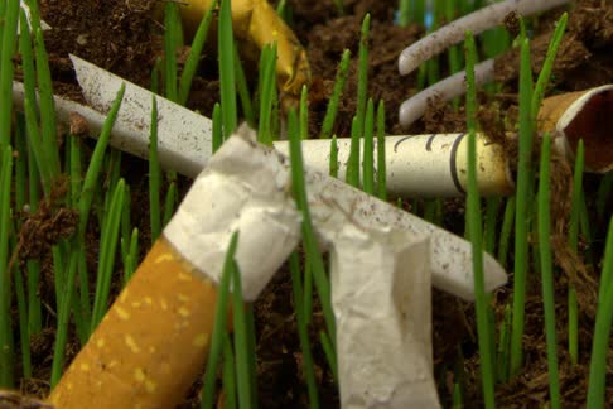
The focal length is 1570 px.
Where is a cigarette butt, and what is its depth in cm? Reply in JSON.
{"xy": [421, 163], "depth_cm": 22.6}
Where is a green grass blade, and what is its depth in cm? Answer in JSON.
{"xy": [522, 208], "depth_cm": 20.1}
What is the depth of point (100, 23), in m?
0.25
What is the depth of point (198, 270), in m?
0.18
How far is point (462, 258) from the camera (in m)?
0.19
